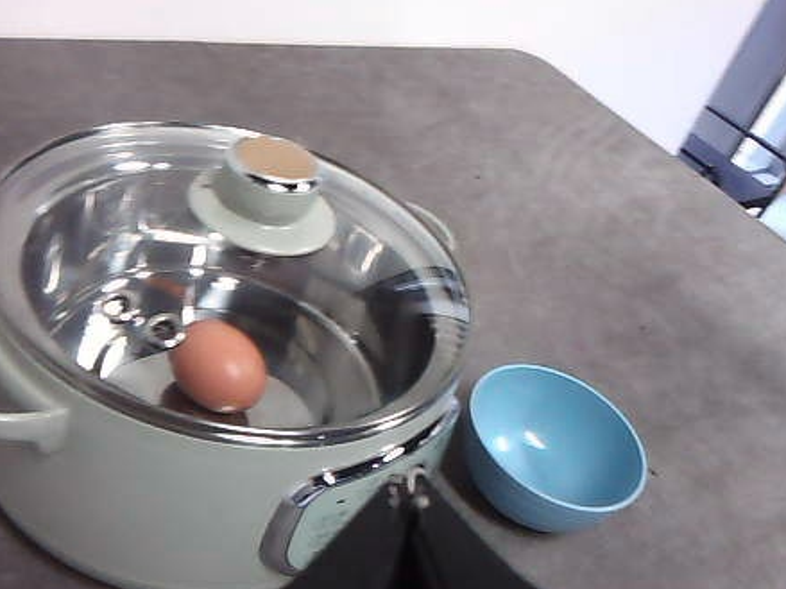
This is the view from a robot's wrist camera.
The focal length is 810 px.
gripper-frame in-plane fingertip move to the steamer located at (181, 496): 9.2 centimetres to the left, 10.6 centimetres down.
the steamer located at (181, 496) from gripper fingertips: 22.4 centimetres.
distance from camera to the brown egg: 42.0 centimetres.
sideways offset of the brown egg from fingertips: 9.7 centimetres to the left.
